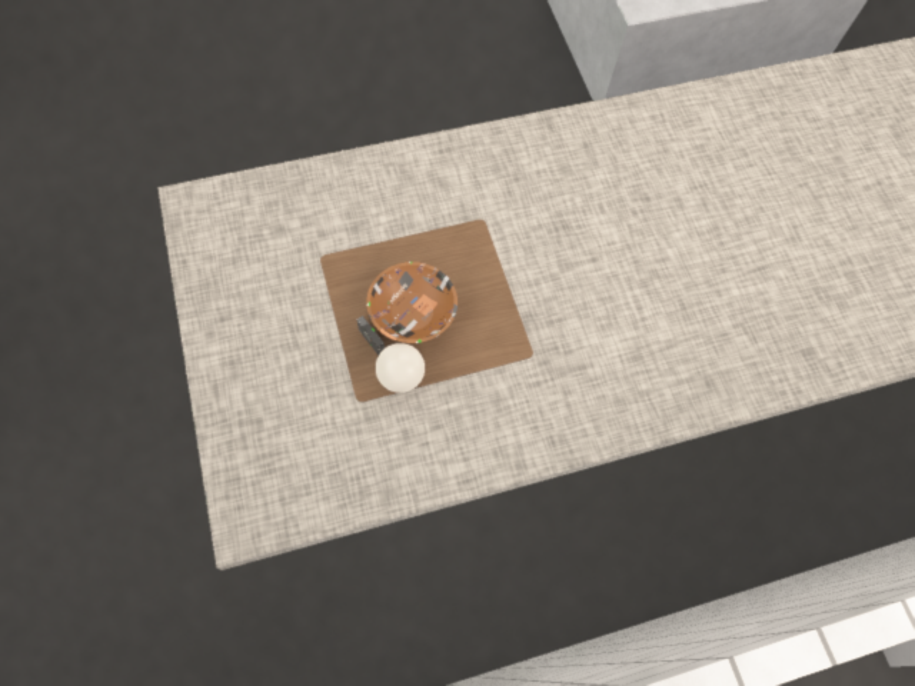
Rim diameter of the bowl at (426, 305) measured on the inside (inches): 4.7
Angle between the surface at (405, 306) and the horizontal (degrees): 0
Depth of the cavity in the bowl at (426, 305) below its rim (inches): 1.2
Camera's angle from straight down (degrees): 24
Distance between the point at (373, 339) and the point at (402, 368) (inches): 2.9
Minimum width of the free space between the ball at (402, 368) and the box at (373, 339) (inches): 0.4
